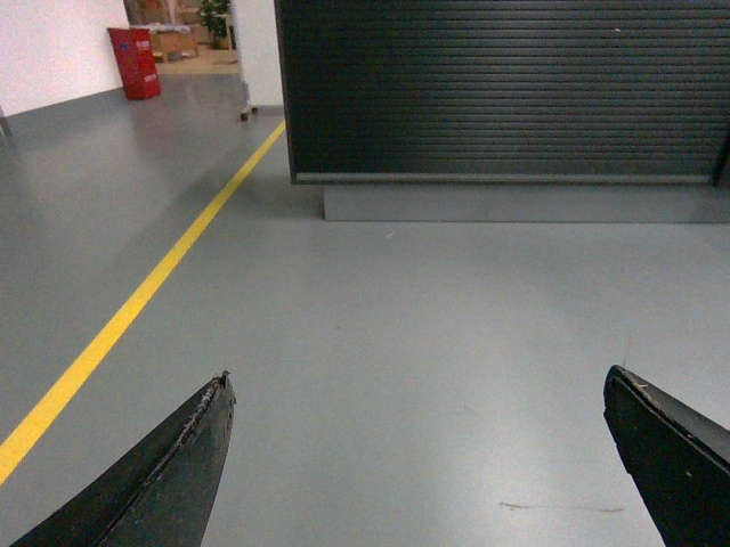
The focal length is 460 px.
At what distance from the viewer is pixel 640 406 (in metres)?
0.086

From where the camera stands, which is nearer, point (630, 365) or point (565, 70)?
point (630, 365)

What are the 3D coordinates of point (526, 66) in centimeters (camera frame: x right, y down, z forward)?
(41.7, -59.9, 126.4)

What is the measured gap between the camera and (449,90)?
4.253 feet

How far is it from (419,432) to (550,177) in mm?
960

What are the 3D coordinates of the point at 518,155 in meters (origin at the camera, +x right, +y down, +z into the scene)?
(0.430, -0.384, 1.379)

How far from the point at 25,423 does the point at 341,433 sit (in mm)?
575

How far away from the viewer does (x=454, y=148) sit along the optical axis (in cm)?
137.1

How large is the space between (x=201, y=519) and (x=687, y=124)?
164.1cm

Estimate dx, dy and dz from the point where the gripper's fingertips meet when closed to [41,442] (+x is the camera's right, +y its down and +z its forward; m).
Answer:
(-0.585, 0.255, 0.689)

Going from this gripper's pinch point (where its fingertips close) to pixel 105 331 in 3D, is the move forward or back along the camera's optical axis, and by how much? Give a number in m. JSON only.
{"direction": "forward", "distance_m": 0.953}

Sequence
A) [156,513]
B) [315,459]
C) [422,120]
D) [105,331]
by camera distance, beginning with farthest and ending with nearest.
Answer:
[422,120]
[105,331]
[315,459]
[156,513]

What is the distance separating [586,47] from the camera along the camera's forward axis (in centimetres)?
123.8

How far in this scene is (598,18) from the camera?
1.205 meters

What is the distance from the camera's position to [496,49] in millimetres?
1245

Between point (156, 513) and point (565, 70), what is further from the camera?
point (565, 70)

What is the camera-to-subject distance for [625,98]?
1301mm

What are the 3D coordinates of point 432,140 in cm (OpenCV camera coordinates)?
(17.1, -42.2, 136.2)

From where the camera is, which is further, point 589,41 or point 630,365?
point 589,41

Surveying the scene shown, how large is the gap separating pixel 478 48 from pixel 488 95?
0.413 feet

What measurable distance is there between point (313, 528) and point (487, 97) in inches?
45.99

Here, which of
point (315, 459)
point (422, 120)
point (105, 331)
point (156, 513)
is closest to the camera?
point (156, 513)

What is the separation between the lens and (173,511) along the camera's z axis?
7.7cm

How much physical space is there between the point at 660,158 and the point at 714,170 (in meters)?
0.172

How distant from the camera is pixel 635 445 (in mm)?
88

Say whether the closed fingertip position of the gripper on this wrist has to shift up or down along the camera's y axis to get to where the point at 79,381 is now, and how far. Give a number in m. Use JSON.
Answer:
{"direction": "down", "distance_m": 0.176}

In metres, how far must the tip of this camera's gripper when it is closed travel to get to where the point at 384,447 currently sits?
0.721
